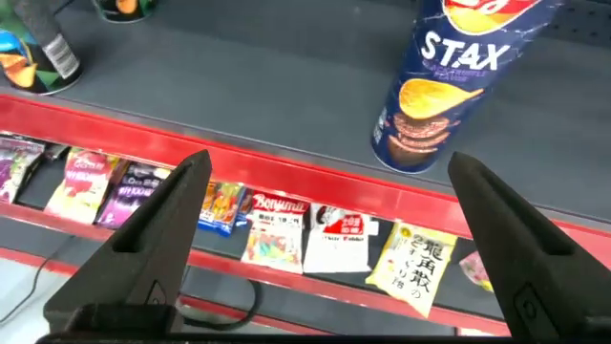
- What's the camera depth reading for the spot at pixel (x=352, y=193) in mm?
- 286 millimeters
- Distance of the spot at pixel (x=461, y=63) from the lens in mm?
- 184 millimeters
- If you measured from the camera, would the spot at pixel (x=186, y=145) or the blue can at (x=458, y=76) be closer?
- the blue can at (x=458, y=76)
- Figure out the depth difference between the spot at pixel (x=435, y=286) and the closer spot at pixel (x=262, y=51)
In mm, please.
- 257 millimeters
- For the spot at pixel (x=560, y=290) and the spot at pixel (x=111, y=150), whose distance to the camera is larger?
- the spot at pixel (x=111, y=150)
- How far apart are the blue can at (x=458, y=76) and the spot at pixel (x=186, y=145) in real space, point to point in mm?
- 227 millimeters
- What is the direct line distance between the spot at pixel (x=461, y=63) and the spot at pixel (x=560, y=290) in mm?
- 149 millimeters
